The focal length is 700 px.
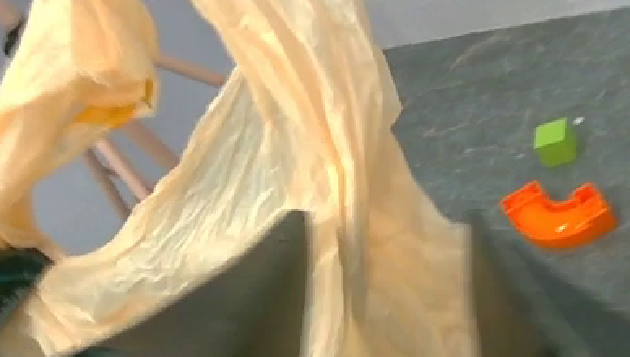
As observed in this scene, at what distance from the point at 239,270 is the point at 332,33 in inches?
2.42

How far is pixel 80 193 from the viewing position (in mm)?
849

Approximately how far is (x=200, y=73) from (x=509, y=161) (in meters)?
0.307

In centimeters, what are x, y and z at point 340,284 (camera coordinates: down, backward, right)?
(2.2, -14.7, 0.6)

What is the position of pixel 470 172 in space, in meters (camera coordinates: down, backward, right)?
(-0.005, -0.589, 0.133)

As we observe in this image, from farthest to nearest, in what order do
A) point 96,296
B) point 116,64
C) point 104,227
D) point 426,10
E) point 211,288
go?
point 104,227, point 426,10, point 96,296, point 116,64, point 211,288

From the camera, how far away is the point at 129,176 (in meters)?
0.605

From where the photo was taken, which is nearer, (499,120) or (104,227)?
(499,120)

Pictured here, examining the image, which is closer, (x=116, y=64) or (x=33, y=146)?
(x=116, y=64)

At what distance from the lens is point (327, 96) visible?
148 millimetres

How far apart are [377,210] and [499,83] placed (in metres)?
0.536

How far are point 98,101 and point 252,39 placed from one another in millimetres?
71

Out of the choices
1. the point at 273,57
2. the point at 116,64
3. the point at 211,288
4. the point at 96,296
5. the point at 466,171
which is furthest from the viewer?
the point at 466,171

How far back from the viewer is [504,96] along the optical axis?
63.5 cm

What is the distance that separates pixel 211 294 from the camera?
0.100 metres

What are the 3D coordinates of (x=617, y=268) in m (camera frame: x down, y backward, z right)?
(0.058, -0.429, 0.193)

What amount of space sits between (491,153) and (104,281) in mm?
409

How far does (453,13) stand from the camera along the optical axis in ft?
2.454

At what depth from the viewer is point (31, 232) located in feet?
0.882

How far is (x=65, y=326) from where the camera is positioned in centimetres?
26.7

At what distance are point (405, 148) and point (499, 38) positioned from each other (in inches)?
6.30

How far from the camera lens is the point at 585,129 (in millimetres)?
536

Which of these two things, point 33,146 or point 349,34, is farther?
point 33,146
